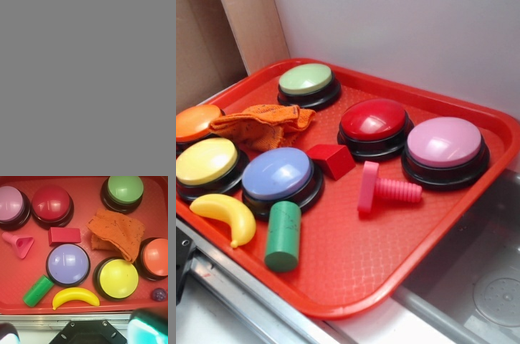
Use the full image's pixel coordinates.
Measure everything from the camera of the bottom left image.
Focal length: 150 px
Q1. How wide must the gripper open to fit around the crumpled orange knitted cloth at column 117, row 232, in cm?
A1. 7 centimeters

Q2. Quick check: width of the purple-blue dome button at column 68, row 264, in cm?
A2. 8 centimeters

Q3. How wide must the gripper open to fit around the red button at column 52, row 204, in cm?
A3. 7 centimeters

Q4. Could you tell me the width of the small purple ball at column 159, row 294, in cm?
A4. 3 centimeters

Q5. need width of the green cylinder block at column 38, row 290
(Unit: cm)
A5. 3 centimeters

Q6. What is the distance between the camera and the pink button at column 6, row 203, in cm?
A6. 26 centimeters

